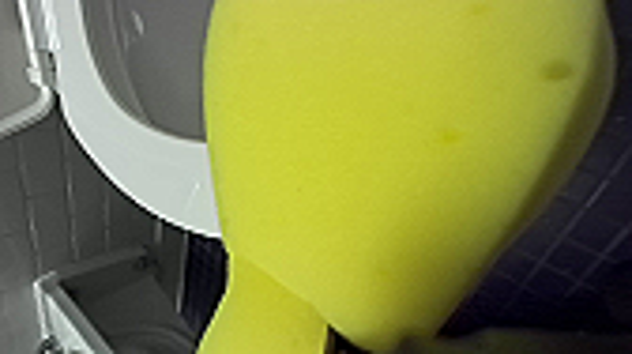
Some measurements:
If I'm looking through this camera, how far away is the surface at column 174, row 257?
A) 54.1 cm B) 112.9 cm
B) 112.9 cm
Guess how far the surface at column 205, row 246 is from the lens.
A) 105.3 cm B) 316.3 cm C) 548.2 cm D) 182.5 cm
A) 105.3 cm
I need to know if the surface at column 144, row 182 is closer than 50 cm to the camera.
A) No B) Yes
B) Yes
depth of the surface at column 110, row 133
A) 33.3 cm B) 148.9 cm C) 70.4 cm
A) 33.3 cm
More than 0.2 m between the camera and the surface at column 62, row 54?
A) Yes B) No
A) Yes
